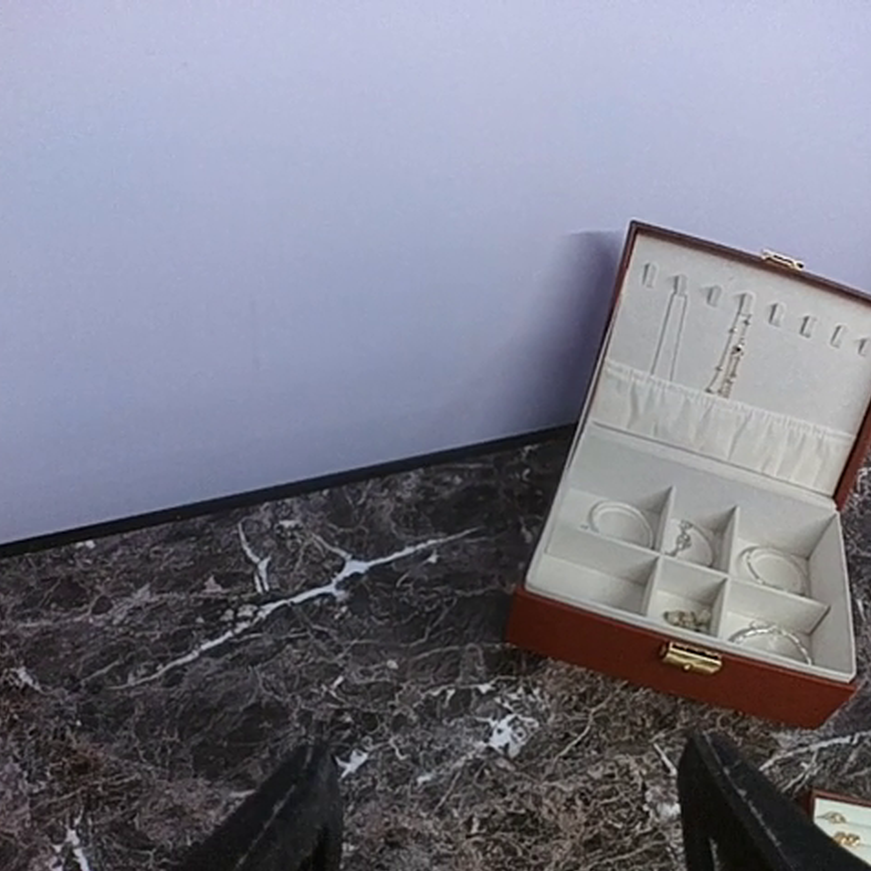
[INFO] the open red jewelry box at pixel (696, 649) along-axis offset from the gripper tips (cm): 20.8
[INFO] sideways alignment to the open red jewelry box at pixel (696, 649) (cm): right by 11.6
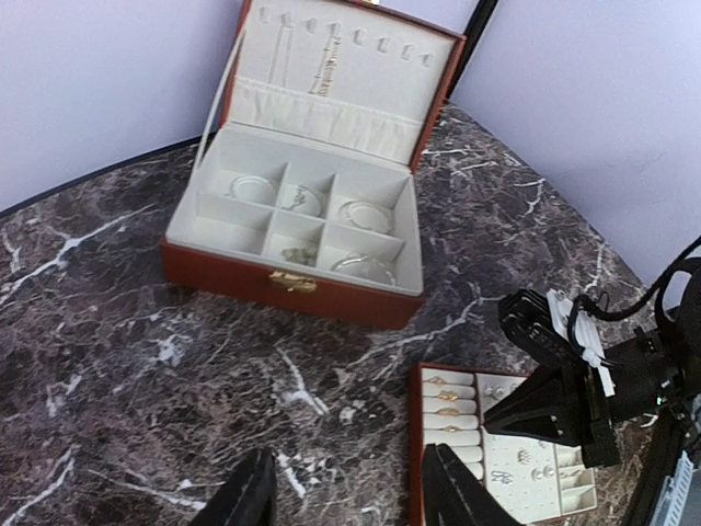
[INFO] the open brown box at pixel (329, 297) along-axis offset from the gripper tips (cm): 22.2
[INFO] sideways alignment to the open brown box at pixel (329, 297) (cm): left by 1.4
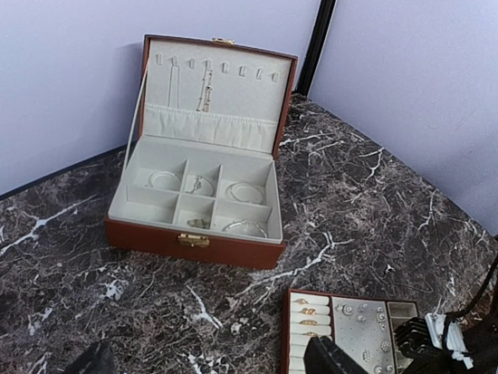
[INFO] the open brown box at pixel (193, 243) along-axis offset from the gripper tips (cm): 25.9
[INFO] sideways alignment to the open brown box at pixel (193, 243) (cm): left by 1.8
